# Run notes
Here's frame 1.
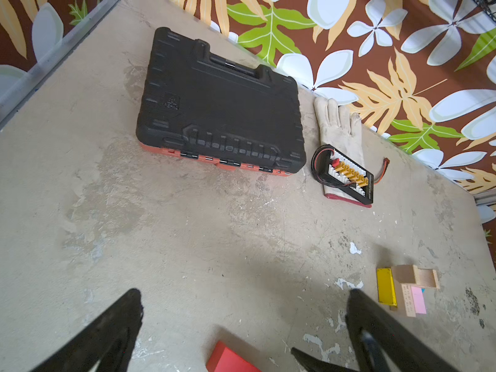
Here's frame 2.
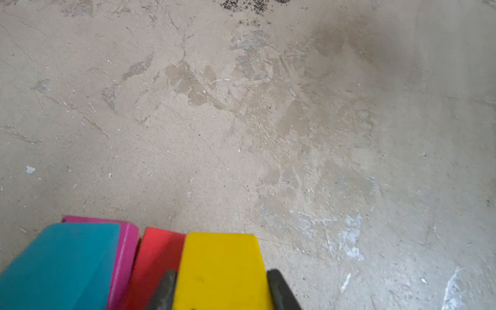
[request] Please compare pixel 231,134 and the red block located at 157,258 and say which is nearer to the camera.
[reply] the red block located at 157,258
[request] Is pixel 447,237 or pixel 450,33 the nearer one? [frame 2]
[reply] pixel 447,237
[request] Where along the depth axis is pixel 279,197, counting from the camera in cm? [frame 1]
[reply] 37.9 cm
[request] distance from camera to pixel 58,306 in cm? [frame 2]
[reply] 7.4 cm
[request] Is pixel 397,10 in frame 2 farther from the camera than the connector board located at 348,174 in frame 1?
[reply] no
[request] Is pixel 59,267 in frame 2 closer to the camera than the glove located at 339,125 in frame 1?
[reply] yes
